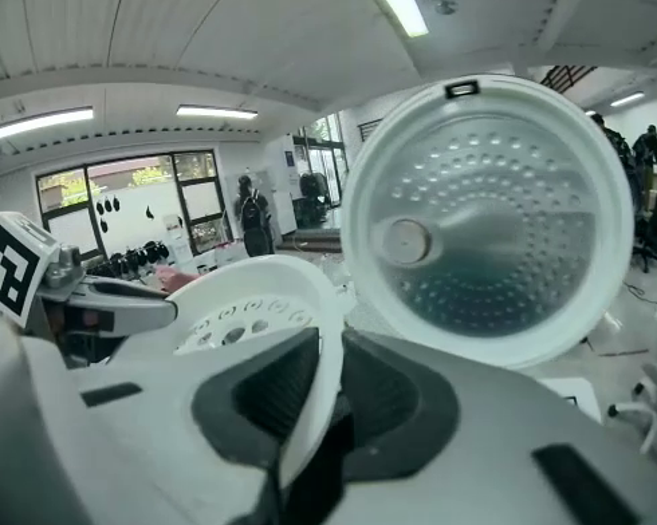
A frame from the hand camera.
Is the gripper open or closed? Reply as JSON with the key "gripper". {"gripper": "closed"}
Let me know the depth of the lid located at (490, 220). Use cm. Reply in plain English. By my estimate, the lid located at (490, 220) is 14 centimetres from the camera.
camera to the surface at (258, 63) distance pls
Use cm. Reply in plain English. From where the picture was taken, the surface at (258, 63) is about 161 centimetres away.
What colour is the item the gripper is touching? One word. White
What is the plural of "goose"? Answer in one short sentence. The plural of "goose" is "geese".
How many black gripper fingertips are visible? Two fingertips
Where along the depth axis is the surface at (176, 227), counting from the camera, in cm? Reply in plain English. The camera depth at the surface at (176, 227) is 303 centimetres.
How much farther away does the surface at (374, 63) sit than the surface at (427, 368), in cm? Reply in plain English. The surface at (374, 63) is more remote from the camera than the surface at (427, 368) by 185 centimetres.
